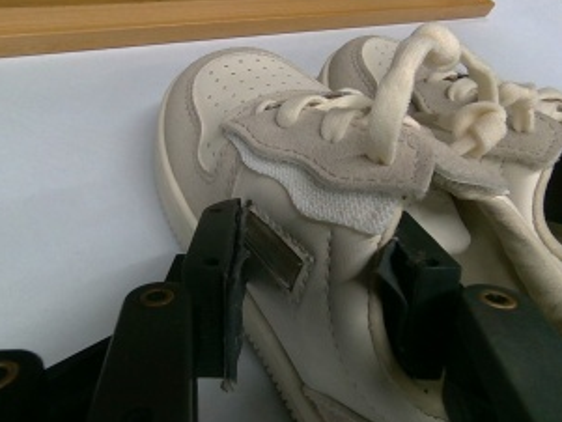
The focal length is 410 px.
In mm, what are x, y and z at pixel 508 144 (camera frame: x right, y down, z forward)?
(56, -16, 102)

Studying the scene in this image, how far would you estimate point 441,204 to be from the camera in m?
0.10

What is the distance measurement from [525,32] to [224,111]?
303 mm

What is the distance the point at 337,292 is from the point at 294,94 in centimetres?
5.7

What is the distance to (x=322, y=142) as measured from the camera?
0.09 meters

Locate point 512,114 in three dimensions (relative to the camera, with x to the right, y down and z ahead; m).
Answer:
(0.061, -0.025, 0.108)

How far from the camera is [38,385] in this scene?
0.178ft

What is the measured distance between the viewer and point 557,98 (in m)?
0.12

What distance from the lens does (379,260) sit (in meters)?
0.08

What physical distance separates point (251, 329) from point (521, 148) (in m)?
0.08

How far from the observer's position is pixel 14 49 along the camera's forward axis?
0.532 ft

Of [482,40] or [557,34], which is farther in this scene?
[557,34]

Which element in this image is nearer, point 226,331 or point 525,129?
point 226,331

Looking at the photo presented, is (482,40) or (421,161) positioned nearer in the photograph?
(421,161)

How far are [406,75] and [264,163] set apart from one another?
0.04m

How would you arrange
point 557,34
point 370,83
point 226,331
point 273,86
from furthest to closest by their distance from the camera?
point 557,34, point 370,83, point 273,86, point 226,331

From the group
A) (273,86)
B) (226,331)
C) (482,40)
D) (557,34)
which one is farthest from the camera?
(557,34)

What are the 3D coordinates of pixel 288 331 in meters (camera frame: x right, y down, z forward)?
(0.002, 0.028, 0.093)

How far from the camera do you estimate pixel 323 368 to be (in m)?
0.09

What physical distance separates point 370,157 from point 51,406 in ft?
0.24

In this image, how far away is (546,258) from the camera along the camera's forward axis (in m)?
0.09

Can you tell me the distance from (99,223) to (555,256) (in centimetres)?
13.1

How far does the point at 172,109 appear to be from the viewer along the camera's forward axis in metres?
0.13
